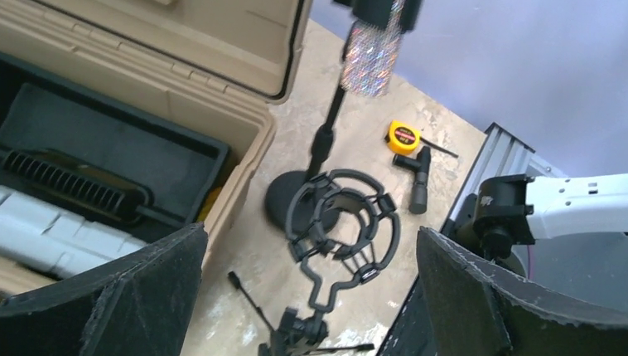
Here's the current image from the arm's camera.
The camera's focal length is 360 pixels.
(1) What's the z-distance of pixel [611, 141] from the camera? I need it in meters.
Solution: around 0.604 m
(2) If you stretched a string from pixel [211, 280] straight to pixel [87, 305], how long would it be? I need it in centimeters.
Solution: around 38.8 cm
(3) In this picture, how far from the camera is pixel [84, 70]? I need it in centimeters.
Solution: around 38.8 cm
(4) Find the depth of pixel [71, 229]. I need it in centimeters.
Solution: around 29.8 cm
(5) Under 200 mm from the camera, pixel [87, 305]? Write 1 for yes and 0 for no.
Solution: 1
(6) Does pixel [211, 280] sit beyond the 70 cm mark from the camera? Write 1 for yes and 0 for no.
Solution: 0
